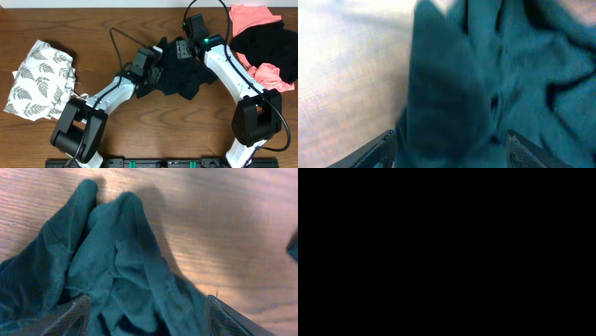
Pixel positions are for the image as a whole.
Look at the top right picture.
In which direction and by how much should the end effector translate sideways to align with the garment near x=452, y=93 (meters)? 0.005 m to the right.
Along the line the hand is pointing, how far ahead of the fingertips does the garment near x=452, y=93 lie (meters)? About 0.091 m.
